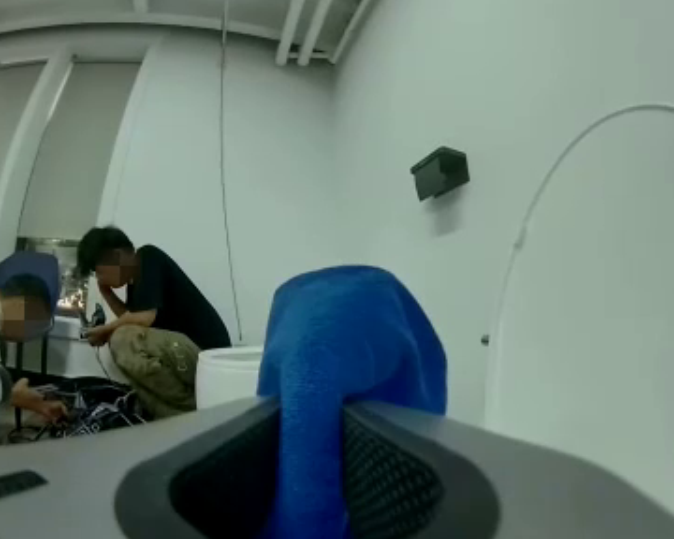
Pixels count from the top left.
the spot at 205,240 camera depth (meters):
1.6
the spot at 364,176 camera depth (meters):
1.5
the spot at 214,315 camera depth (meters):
1.2
